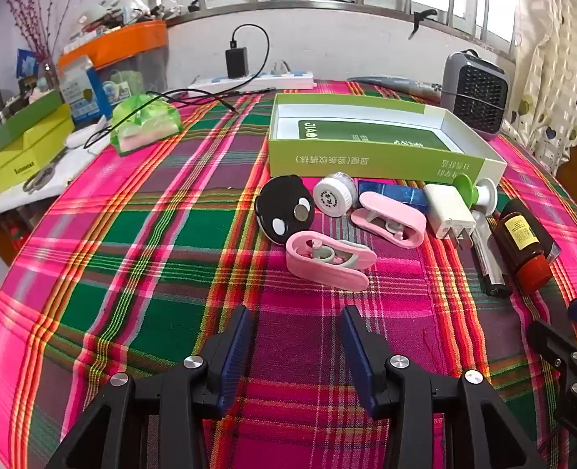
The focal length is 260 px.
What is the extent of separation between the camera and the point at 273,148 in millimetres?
191

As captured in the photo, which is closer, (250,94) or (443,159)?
(443,159)

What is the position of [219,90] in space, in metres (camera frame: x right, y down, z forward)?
(-0.137, -0.289, 0.441)

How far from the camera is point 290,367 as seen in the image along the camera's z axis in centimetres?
10.7

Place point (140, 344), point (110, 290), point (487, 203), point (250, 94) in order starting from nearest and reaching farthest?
point (140, 344)
point (110, 290)
point (487, 203)
point (250, 94)

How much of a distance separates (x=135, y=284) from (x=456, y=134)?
1.254ft

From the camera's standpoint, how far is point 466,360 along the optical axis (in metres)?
0.099

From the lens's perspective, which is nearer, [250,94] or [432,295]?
[432,295]

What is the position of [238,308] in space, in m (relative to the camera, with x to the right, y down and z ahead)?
(-0.023, 0.034, 0.113)

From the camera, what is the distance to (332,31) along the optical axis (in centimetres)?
51.4

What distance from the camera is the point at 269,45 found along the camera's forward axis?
52.5cm

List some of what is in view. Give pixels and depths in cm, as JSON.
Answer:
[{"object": "pink clip", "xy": [329, 262], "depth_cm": 13.4}, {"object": "plaid-covered counter", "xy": [129, 255], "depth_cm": 15.7}, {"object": "blue flat box", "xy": [393, 195], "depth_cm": 17.0}, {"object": "black oval case", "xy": [285, 214], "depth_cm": 15.1}, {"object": "white round cap", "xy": [335, 195], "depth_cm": 16.2}]

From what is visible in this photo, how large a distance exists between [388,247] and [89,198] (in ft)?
0.953

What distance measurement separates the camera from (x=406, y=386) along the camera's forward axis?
2.38 inches

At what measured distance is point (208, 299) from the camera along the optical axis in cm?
13.3

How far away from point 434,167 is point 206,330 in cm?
21.8

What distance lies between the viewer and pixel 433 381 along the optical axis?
0.208ft

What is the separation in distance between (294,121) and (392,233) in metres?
0.206
